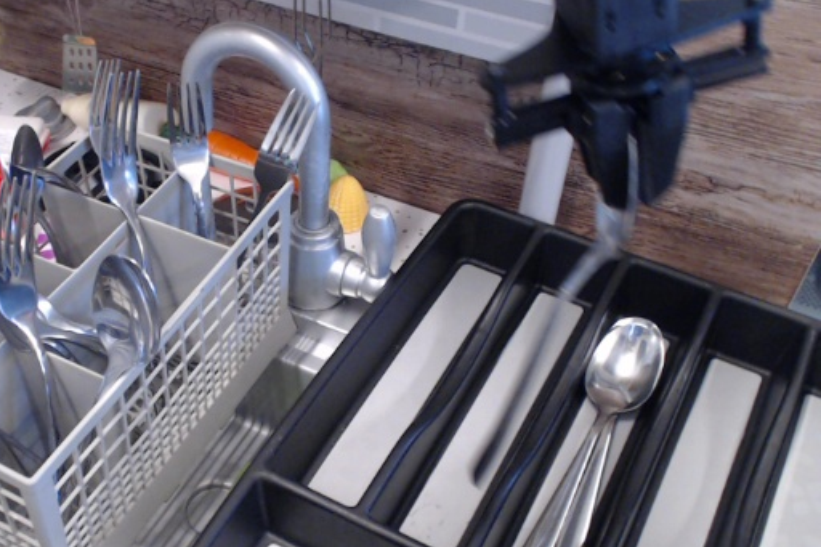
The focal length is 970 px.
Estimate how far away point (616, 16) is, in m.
0.326
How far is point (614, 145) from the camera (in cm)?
35.6
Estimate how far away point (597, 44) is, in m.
0.333
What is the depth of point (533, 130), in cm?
35.8
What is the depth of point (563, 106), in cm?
35.4
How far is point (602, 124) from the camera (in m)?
0.349
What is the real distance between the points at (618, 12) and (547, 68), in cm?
2.9
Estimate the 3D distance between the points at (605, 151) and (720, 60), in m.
0.051
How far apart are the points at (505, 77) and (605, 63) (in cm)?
3.4
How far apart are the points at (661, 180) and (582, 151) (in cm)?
3.2
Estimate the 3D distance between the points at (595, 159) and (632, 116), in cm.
3.2
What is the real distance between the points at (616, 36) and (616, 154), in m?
0.046
